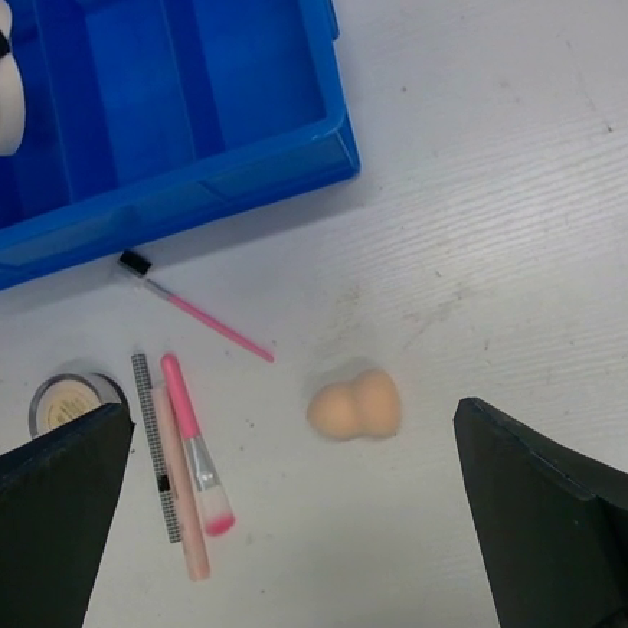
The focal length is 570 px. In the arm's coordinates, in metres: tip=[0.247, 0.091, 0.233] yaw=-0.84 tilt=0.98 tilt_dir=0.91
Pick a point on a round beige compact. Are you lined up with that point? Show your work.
Round beige compact: pixel (66, 398)
Going straight down, the gripper lands at: (384, 397)
Gap right in the picture ≈ -0.212 m
Gap up in the picture ≈ 0.000 m
Picture right, in the arm's axes = (cos(yaw), sin(yaw)) = (cos(-0.84), sin(-0.84)) = (0.667, -0.745)
Picture up, in the arm's axes = (-sin(yaw), cos(yaw)) = (0.745, 0.667)
Move = gap right · picture right + gap up · picture up = -0.212 · (0.667, -0.745) + 0.000 · (0.745, 0.667) = (-0.141, 0.158) m
New position = tip + move = (0.247, 0.091) + (-0.141, 0.158) = (0.106, 0.249) m
Length of the move = √((-0.141)² + 0.158²) = 0.212 m
Lined up (within 0.02 m)? 0.212 ≥ 0.02, so no
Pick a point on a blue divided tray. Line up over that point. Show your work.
Blue divided tray: pixel (195, 150)
Going straight down, the gripper lands at: (384, 397)
Gap right in the picture ≈ -0.101 m
Gap up in the picture ≈ 0.142 m
Picture right, in the arm's axes = (cos(yaw), sin(yaw)) = (cos(-0.84), sin(-0.84)) = (0.667, -0.745)
Picture up, in the arm's axes = (-sin(yaw), cos(yaw)) = (0.745, 0.667)
Move = gap right · picture right + gap up · picture up = -0.101 · (0.667, -0.745) + 0.142 · (0.745, 0.667) = (0.038, 0.170) m
New position = tip + move = (0.247, 0.091) + (0.038, 0.170) = (0.285, 0.261) m
Length of the move = √(0.038² + 0.170²) = 0.174 m
Lined up already (within 0.02 m)? 0.174 ≥ 0.02, so no
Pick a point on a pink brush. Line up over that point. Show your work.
Pink brush: pixel (216, 513)
Going straight down, the gripper lands at: (384, 397)
Gap right in the picture ≈ -0.116 m
Gap up in the picture ≈ -0.076 m
Picture right, in the arm's axes = (cos(yaw), sin(yaw)) = (cos(-0.84), sin(-0.84)) = (0.667, -0.745)
Picture up, in the arm's axes = (-sin(yaw), cos(yaw)) = (0.745, 0.667)
Move = gap right · picture right + gap up · picture up = -0.116 · (0.667, -0.745) + (-0.076) · (0.745, 0.667) = (-0.134, 0.036) m
New position = tip + move = (0.247, 0.091) + (-0.134, 0.036) = (0.113, 0.127) m
Length of the move = √((-0.134)² + 0.036²) = 0.139 m
Lined up already (within 0.02 m)? 0.139 ≥ 0.02, so no
